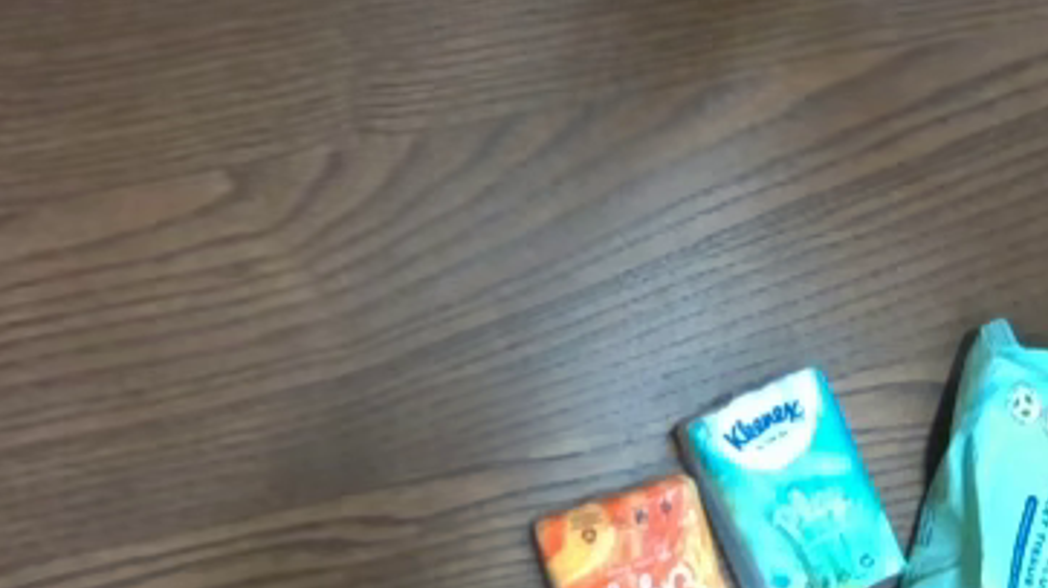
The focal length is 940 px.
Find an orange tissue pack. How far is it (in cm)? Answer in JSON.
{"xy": [629, 548], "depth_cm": 29.3}
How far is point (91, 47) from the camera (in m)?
0.333
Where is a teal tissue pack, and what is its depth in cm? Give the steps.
Pixel: (771, 450)
Edges: (719, 530), (865, 467)
Apparent span = sqrt((865 - 719)^2 + (530 - 467)^2) = 159 px
Real span: about 5.1 cm
Depth = focal length * real span / apparent span = 940 * 5.1 / 159 = 30.2 cm
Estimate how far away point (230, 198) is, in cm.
32.9
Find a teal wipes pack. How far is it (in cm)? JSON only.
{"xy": [1040, 493], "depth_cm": 31.5}
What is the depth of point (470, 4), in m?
0.348
